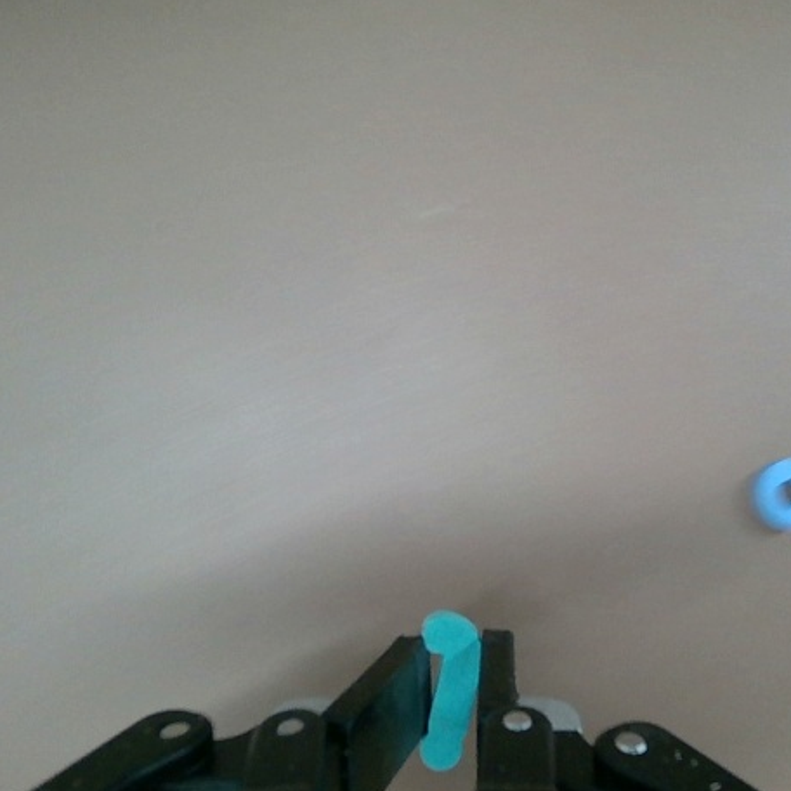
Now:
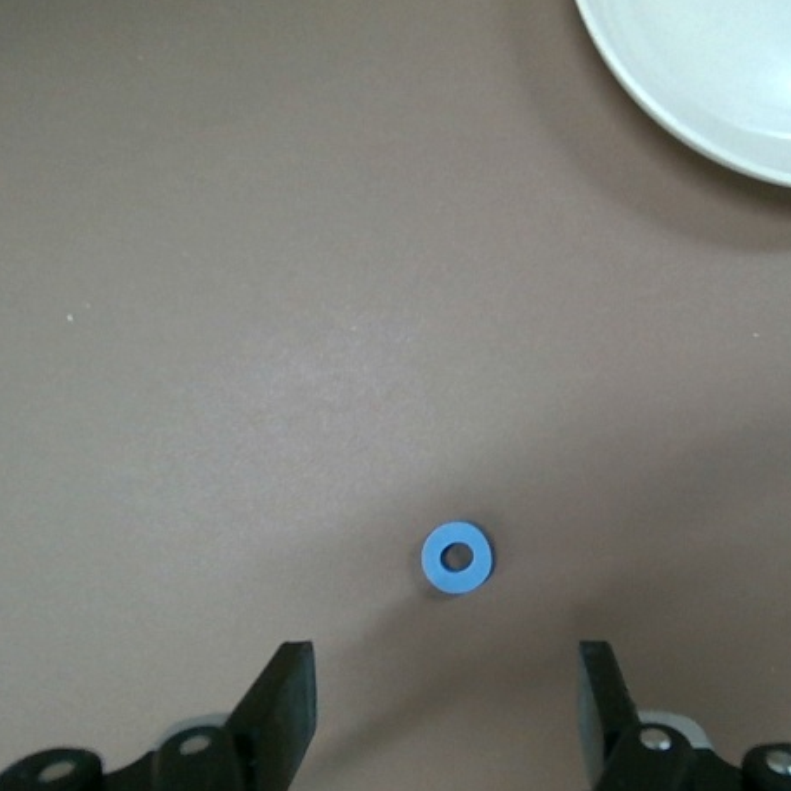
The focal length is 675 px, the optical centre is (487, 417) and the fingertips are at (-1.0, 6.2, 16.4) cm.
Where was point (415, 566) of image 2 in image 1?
[746, 498]
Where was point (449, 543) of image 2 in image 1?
[789, 477]
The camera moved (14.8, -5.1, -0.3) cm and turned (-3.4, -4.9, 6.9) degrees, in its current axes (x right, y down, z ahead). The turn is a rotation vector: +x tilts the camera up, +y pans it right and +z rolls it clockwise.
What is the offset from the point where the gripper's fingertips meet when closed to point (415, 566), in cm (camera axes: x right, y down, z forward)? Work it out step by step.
Match in image 1: (746, 498)
Lens distortion: small
With the camera's turn undone = (746, 498) rotated by (3.4, 4.9, -6.9) degrees = (819, 424)
Shift in x = 819 - 415 = 404 px
Pixels from centre = 819 - 487 = 332 px
Depth = (focal length · move right - pixels from centre · move ahead) / shift = (675 · 14.8 - 332 · (-0.3)) / 404 = (9990 - (-99.6)) / 404 = 10089.6 / 404 = 25.0 cm
Right of the camera = (x - centre x) · depth / focal length = (415 - 487) · 25.0 / 675 = -2.7 cm
Down from the camera = (y - centre y) · depth / focal length = (566 - 417) · 25.0 / 675 = 5.5 cm
Offset = (right, down, depth) - fingertips = (-2.7, 5.5, 25.0) - (-1.0, 6.2, 16.4) = (-1.7, -0.7, 8.6) cm
Would closing now pinch that exact spot? no
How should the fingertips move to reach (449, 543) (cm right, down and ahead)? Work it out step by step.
Match in image 1: (789, 477)
Lens distortion: small
With the camera's turn undone = (789, 477) rotated by (3.4, 4.9, -6.9) degrees = (863, 397)
Shift in x = 863 - 449 = 414 px
Pixels from centre = 863 - 487 = 376 px
Depth = (focal length · move right - pixels from centre · move ahead) / shift = (675 · 14.8 - 376 · (-0.3)) / 414 = (9990 - (-112.8)) / 414 = 10102.8 / 414 = 24.4 cm
Right of the camera = (x - centre x) · depth / focal length = (449 - 487) · 24.4 / 675 = -1.4 cm
Down from the camera = (y - centre y) · depth / focal length = (543 - 417) · 24.4 / 675 = 4.6 cm
Offset = (right, down, depth) - fingertips = (-1.4, 4.6, 24.4) - (-1.0, 6.2, 16.4) = (-0.4, -1.6, 8.0) cm
Would closing now pinch that exact spot? no
